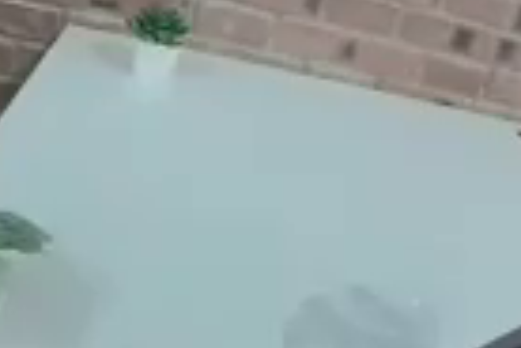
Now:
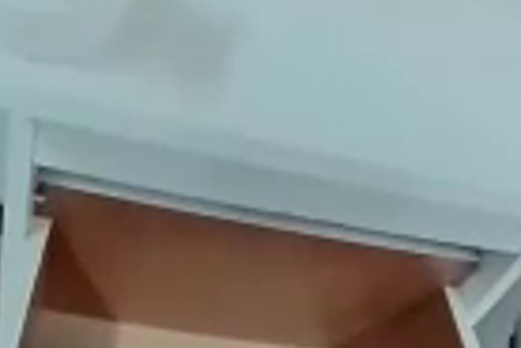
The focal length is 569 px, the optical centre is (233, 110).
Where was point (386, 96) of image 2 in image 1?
[219, 341]
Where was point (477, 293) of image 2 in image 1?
out of view
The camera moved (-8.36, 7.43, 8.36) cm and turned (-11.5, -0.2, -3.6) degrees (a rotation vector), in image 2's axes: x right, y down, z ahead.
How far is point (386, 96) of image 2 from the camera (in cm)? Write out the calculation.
Same point in image 1: (219, 341)
Lens distortion: too large to triangulate
Estimated depth ≈ 25.6 cm
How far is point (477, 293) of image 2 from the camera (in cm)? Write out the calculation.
Same point in image 1: out of view, so can't triangulate
Estimated depth ≈ 37.6 cm
